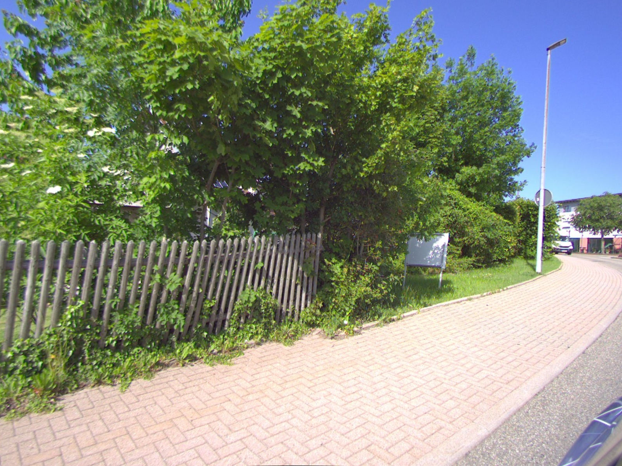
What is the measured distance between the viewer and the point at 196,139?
3890 millimetres

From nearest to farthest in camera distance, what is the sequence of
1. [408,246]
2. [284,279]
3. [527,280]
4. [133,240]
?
[133,240] → [284,279] → [408,246] → [527,280]

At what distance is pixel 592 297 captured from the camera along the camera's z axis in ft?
29.9

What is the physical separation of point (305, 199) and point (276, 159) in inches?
38.8

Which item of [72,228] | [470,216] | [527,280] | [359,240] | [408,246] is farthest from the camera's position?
[470,216]

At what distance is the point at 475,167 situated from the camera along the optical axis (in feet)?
46.0

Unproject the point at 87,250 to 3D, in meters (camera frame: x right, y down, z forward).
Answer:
(-2.13, 0.16, 3.61)

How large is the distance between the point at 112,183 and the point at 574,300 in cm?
926

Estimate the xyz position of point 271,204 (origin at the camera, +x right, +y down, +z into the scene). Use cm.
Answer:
(-48, -33, 471)

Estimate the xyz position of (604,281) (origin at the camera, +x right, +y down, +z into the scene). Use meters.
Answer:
(9.16, 1.45, 12.43)

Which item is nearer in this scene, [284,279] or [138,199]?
[138,199]

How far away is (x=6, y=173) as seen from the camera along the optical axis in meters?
3.91

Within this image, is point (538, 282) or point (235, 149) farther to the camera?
point (538, 282)

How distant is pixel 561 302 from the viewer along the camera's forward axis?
8208 mm

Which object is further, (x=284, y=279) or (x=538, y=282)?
(x=538, y=282)

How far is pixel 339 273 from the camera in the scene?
5385mm

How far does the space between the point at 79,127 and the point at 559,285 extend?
1147 centimetres

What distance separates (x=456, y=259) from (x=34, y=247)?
11902mm

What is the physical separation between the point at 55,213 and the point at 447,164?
13.8 meters

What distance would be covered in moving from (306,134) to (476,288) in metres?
6.09

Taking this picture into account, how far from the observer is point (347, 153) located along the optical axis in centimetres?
573

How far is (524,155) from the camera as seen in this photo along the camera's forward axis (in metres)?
15.4

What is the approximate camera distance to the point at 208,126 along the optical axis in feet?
12.1
